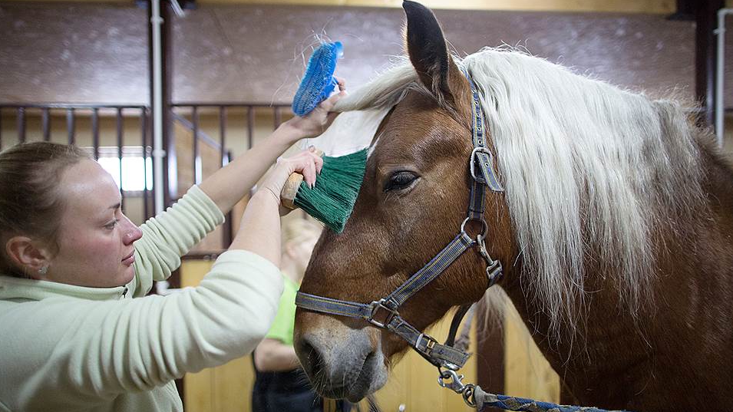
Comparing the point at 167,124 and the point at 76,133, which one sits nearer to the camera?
the point at 167,124

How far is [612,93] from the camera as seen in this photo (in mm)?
1031

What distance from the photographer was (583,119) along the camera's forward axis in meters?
0.97

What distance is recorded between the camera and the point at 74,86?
4.97 m

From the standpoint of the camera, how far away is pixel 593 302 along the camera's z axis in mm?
972

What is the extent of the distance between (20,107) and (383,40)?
103 inches

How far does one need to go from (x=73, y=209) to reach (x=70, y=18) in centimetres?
320

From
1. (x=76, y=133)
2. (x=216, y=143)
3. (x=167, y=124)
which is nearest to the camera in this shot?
(x=167, y=124)

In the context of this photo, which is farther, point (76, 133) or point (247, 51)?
point (76, 133)

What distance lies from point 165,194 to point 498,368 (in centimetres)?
227

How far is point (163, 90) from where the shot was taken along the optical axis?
261 cm

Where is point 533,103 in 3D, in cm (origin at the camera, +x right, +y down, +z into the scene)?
(36, -22, 98)

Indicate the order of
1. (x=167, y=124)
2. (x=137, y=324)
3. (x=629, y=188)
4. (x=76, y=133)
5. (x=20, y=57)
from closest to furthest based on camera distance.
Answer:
(x=137, y=324) < (x=629, y=188) < (x=167, y=124) < (x=20, y=57) < (x=76, y=133)

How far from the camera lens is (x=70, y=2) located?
2.60 meters

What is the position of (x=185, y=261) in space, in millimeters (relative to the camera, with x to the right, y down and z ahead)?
(-1072, 327, 2648)

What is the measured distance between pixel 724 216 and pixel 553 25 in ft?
8.83

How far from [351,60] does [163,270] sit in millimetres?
3607

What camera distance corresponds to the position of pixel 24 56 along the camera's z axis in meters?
3.90

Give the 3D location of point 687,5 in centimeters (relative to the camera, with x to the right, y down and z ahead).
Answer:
(192, -120, 268)

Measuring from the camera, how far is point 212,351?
629 millimetres

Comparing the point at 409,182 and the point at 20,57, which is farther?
the point at 20,57

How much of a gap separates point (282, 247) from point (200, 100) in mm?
4335

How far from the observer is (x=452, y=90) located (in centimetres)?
99
